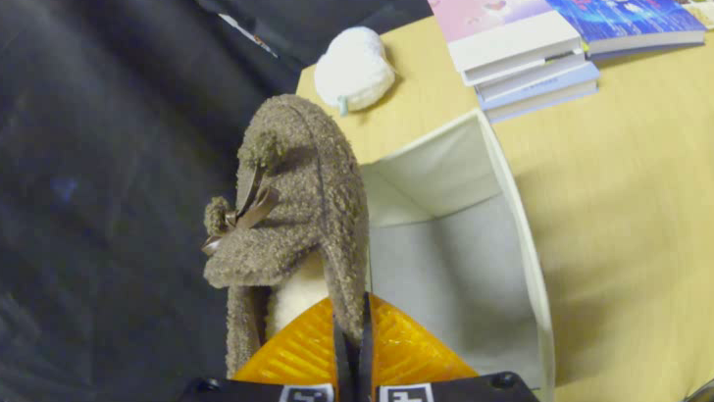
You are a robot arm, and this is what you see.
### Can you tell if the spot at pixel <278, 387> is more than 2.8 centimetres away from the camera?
yes

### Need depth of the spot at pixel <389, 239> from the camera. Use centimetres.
39.7 centimetres

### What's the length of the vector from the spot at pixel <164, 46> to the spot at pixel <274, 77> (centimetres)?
32.5 centimetres

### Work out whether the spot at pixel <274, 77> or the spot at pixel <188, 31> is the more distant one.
the spot at pixel <274, 77>

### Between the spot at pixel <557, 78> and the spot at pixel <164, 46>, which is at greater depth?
the spot at pixel <164, 46>

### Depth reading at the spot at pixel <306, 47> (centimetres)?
76.7 centimetres

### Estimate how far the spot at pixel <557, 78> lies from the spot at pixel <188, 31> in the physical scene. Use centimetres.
72.0 centimetres

